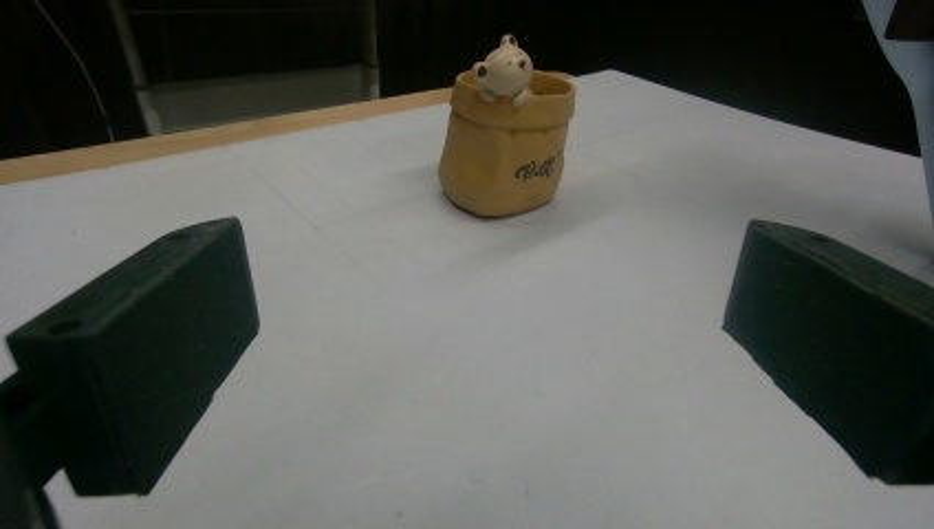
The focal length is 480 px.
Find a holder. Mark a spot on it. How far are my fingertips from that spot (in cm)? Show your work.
Where the fingertips would meet: pixel (489, 244), depth ≈ 10.8 cm
Holder: pixel (507, 142), depth ≈ 28.0 cm
Forward = object depth − fingertip depth = 28.0 − 10.8 = 17.2 cm
Right of the fingertips ≈ 1.9 cm
Down from the fingertips ≈ -6.8 cm
Distance = √(forward² + right² + down²) = √(17.2² + 1.9² + (-6.8)²) = 18.6 cm
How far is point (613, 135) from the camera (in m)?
0.459
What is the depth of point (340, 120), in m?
0.487
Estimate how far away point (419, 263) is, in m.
0.265
